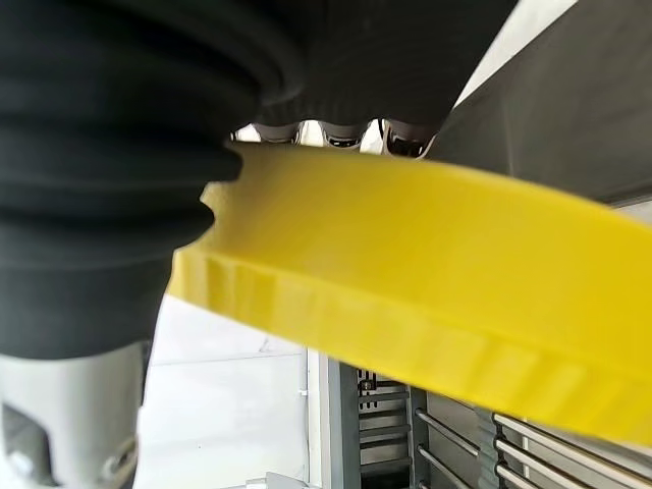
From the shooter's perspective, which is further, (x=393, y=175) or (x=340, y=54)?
(x=393, y=175)

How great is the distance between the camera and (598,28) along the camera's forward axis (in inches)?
4.17

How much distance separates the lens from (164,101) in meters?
0.05

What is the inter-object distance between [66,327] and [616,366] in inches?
4.40

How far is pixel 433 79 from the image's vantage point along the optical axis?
7.1 centimetres

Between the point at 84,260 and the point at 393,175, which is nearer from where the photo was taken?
the point at 84,260

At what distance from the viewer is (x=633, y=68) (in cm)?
9.5

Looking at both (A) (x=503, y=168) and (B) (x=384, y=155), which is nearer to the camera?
(B) (x=384, y=155)

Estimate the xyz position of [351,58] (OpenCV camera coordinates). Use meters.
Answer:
(0.009, -0.040, 0.064)

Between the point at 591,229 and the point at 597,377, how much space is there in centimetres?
3.6

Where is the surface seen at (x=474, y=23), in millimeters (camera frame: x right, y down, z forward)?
(30, -43, 58)

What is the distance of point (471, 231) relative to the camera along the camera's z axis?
0.259 feet

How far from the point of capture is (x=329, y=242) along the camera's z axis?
0.09 m

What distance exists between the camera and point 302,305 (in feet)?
0.32

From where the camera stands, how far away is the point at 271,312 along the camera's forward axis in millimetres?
102

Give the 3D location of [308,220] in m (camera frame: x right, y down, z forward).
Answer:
(0.000, -0.011, 0.086)

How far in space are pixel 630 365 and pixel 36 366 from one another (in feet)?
0.39

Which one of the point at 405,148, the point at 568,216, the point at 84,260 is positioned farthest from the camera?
the point at 405,148

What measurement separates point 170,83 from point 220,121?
0.01m

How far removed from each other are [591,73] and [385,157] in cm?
9.0

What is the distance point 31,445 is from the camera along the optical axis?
0.181ft

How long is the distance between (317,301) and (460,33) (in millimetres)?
69

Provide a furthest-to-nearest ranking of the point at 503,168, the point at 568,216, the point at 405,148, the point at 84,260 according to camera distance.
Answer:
1. the point at 503,168
2. the point at 405,148
3. the point at 568,216
4. the point at 84,260
